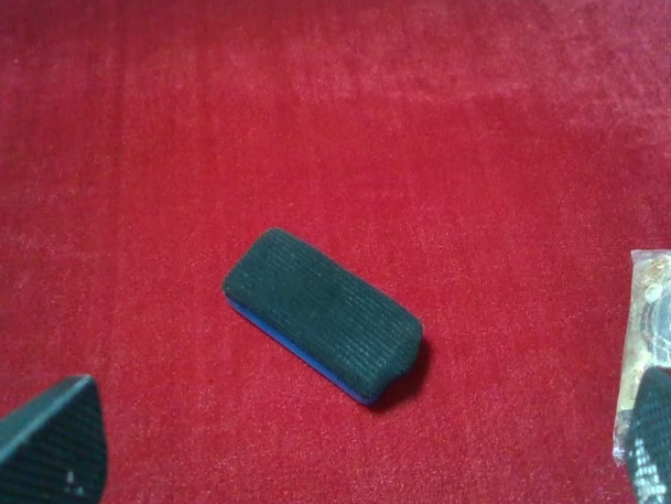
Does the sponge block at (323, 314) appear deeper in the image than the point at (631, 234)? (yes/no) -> no
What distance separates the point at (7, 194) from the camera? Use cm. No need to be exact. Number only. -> 45
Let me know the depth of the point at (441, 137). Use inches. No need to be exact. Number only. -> 19
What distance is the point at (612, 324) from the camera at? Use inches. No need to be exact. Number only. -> 16
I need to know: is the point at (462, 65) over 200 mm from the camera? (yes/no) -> yes
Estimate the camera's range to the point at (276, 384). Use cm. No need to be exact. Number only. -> 38
